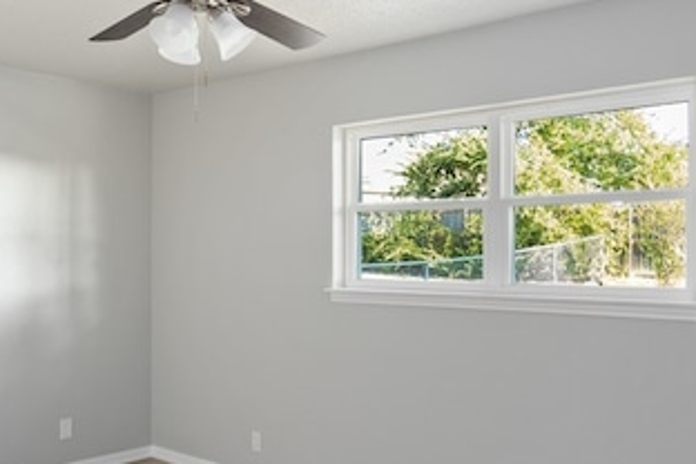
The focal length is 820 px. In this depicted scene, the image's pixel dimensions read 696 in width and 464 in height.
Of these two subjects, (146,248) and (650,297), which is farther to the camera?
(146,248)

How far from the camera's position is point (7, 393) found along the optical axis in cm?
471

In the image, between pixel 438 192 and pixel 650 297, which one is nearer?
pixel 650 297

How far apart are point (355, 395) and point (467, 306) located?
86 cm

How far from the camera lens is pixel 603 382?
144 inches

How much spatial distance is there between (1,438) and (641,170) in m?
3.74

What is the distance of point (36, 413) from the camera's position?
4865 millimetres

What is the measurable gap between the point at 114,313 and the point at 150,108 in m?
1.43

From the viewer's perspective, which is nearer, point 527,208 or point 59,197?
point 527,208

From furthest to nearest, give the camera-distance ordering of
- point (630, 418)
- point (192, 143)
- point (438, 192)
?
point (192, 143) → point (438, 192) → point (630, 418)

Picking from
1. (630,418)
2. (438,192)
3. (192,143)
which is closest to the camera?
(630,418)

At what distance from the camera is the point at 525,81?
12.8 feet

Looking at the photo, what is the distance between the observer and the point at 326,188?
4651 millimetres

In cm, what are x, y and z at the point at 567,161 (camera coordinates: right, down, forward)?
(100, -33, 389)

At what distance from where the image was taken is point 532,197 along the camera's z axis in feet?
13.0

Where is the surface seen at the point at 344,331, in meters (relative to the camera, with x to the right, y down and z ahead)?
(-0.03, 0.54, 4.55)

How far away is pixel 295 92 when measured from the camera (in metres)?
4.78

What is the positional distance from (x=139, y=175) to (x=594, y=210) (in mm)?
3070

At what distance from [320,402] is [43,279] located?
73.4 inches

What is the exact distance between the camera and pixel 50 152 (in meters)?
4.96

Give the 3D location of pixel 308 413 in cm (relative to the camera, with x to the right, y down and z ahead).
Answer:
(-23, 103, 469)

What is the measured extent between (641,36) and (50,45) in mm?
2893

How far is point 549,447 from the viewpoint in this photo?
380 cm
